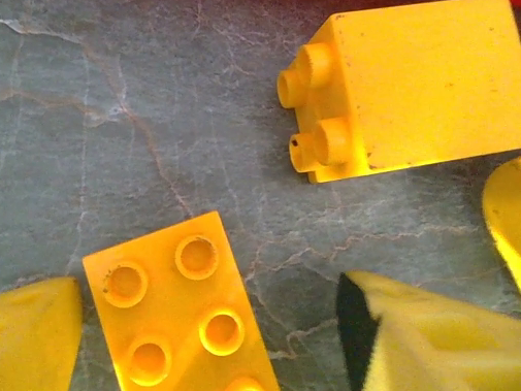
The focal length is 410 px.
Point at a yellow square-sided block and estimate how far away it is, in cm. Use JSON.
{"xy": [170, 298], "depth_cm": 8.3}
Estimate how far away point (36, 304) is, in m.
0.076
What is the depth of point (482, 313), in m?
0.069
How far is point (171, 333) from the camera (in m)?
0.082
